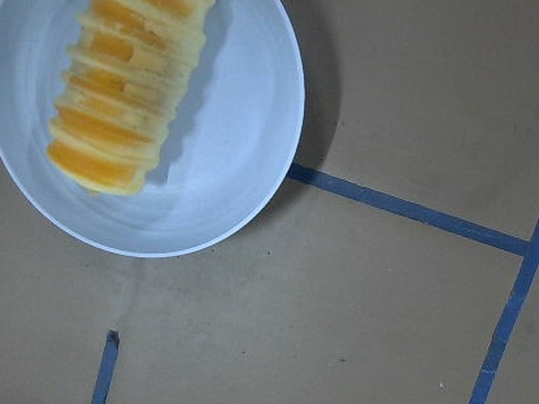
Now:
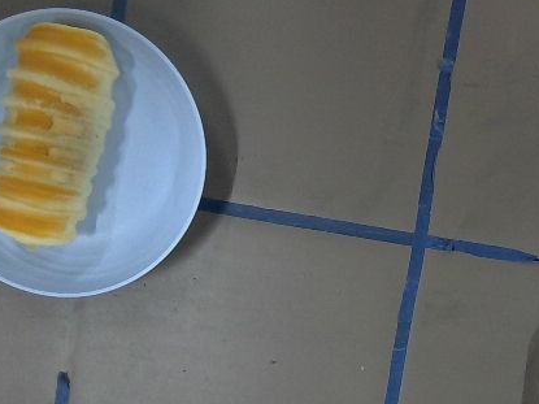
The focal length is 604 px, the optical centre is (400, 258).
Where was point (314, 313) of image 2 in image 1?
[397, 315]
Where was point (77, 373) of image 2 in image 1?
[127, 334]
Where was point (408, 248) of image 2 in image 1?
[519, 259]
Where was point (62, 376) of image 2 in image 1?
[112, 335]
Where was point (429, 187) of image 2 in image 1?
out of view
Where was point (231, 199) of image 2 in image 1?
[323, 169]
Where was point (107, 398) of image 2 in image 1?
[157, 366]
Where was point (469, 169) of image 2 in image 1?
out of view
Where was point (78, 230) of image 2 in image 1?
[147, 179]
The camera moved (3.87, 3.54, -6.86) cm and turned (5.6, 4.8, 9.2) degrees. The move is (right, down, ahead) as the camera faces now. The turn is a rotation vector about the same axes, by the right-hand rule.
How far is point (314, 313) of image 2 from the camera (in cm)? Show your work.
In image 1: (397, 315)
Lens distortion: small
Corrected for the turn = (397, 315) rotated by (-5.6, -4.8, -9.2) degrees = (360, 379)
Disparity in y = 379 − 313 = 66 px
Pixels from centre = 379 − 258 = 121 px
Depth = (focal length × move down − pixels from centre × move ahead) ÷ disparity = (604 × 3.54 − 121 × (-6.86)) ÷ 66 = (2138.16 − (-830.06)) ÷ 66 = 2968.22 ÷ 66 = 45.0 cm
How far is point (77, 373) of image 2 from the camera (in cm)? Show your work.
In image 1: (127, 334)
Lens distortion: small
Corrected for the turn = (127, 334) rotated by (-5.6, -4.8, -9.2) degrees = (79, 449)
Disparity in y = 449 − 373 = 76 px
Pixels from centre = 449 − 258 = 191 px
Depth = (focal length × move down − pixels from centre × move ahead) ÷ disparity = (604 × 3.54 − 191 × (-6.86)) ÷ 76 = (2138.16 − (-1310.26)) ÷ 76 = 3448.42 ÷ 76 = 45.4 cm
